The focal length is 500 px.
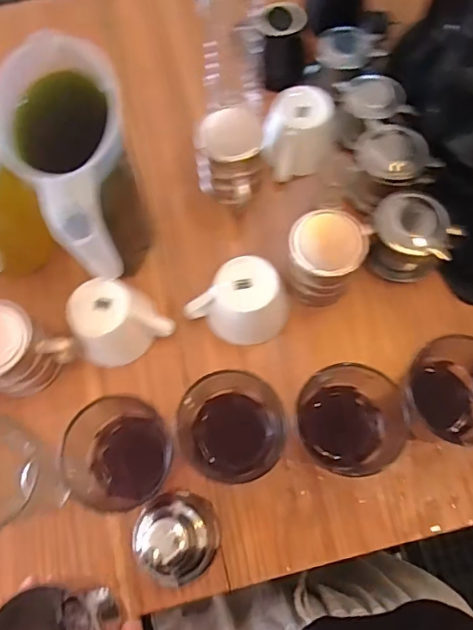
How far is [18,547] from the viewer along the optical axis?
0.486 metres

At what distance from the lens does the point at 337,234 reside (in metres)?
0.482

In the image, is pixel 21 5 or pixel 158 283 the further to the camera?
pixel 21 5

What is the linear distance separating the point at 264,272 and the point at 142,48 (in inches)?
15.66

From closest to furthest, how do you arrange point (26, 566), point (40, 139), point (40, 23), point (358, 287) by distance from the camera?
point (40, 139) < point (26, 566) < point (358, 287) < point (40, 23)

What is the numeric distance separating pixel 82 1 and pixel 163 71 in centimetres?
18.9

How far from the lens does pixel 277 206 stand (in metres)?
0.597

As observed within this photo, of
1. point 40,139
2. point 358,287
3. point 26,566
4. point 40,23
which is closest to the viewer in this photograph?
point 40,139

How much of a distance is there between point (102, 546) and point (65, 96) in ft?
1.371

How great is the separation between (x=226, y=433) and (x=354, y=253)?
0.704ft

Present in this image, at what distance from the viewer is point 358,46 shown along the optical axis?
629 mm

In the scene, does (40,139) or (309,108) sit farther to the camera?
(309,108)

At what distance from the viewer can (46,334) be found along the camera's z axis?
52.8 centimetres

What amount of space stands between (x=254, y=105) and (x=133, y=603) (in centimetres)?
56.5

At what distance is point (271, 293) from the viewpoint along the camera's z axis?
0.502m

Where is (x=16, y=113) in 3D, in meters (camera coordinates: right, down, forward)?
(-0.185, -0.170, 0.419)

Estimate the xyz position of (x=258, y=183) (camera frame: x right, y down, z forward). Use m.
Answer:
(0.027, -0.161, 0.609)

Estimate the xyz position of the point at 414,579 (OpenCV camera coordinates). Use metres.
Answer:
(0.195, 0.290, 0.547)

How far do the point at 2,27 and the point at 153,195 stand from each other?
1.168ft

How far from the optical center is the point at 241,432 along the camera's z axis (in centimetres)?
49.0

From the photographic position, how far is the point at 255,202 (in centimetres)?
60.4

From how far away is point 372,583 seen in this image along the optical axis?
0.548 m

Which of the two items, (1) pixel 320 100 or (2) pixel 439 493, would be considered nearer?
(2) pixel 439 493
